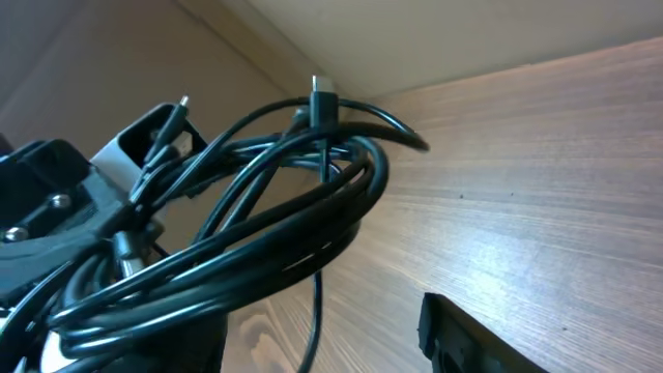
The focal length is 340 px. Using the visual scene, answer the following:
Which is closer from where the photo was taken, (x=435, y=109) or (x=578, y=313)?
(x=578, y=313)

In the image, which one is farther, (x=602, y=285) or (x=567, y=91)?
(x=567, y=91)

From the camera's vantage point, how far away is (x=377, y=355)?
436mm

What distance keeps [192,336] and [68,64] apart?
797mm

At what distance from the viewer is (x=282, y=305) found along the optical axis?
0.670 meters

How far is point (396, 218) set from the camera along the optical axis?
1.821 ft

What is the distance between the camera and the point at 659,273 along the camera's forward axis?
0.902ft

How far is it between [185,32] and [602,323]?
84.8cm

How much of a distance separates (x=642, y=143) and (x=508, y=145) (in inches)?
5.69

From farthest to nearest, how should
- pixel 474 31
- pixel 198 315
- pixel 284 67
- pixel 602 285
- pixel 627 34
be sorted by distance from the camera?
1. pixel 284 67
2. pixel 474 31
3. pixel 627 34
4. pixel 602 285
5. pixel 198 315

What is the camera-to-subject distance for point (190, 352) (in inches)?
2.80

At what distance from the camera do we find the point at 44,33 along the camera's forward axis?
630 millimetres

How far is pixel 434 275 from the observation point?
43.9 cm

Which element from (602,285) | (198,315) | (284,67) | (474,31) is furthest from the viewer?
(284,67)

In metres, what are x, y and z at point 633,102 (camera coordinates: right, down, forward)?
(0.335, -0.091, 0.365)

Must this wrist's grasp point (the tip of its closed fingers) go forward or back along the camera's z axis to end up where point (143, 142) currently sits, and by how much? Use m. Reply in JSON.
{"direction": "forward", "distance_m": 0.114}

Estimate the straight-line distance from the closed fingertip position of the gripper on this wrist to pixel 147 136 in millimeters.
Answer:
175

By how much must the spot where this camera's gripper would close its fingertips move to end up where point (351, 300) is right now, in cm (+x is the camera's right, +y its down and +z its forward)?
(3.7, 14.7, 43.3)

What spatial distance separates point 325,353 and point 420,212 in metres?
0.259

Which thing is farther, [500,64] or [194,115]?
[194,115]

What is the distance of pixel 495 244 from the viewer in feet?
1.304

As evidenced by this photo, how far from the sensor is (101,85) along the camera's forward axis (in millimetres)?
679

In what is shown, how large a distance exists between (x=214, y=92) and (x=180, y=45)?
0.121 metres

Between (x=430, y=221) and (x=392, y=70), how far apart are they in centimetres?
38.7

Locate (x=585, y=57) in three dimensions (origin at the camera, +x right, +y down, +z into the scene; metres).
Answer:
(0.343, -0.171, 0.443)

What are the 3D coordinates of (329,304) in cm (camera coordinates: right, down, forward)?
(0.3, 19.9, 56.3)

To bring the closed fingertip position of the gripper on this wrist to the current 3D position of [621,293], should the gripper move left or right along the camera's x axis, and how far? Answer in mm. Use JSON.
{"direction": "right", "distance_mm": 252}
